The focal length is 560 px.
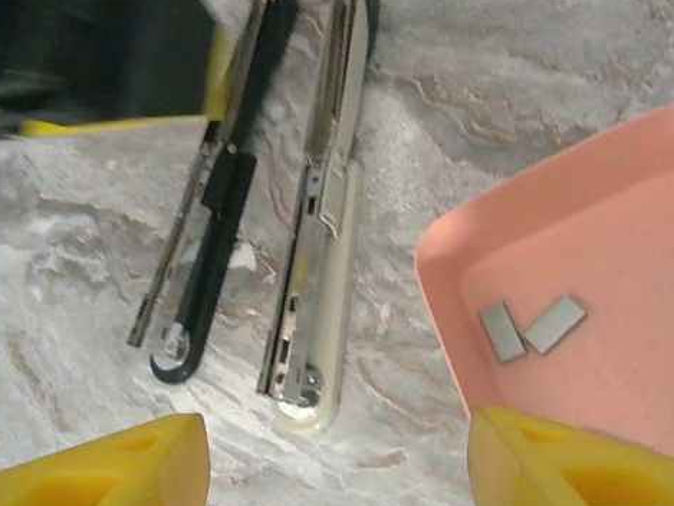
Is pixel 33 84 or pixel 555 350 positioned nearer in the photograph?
pixel 33 84

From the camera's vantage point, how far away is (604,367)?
233 millimetres

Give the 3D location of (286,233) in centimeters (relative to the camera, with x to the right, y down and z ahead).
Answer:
(-3.1, -1.2, 34.1)

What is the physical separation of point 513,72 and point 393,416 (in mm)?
193

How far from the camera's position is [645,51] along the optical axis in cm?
27.3

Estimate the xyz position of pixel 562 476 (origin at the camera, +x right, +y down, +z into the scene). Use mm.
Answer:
(28, 27, 70)

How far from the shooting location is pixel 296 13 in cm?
40.6

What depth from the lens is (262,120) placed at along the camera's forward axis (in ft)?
1.268

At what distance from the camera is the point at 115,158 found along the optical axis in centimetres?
45.3

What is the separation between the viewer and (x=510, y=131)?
29.3 cm

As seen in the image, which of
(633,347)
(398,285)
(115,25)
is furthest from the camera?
(398,285)

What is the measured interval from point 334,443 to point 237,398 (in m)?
0.066

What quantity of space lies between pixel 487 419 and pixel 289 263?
0.213 m

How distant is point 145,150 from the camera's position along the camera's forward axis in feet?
1.437

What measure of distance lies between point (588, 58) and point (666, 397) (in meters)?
0.171

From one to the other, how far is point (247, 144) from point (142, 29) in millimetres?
208

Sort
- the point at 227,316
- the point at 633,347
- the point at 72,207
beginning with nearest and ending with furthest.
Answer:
1. the point at 633,347
2. the point at 227,316
3. the point at 72,207

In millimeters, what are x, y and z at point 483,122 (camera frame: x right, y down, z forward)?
(80, -71, 303)

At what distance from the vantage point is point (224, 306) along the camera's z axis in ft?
1.128

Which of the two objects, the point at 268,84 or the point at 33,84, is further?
the point at 268,84

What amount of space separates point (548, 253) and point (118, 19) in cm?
20.2

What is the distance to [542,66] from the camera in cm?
29.7
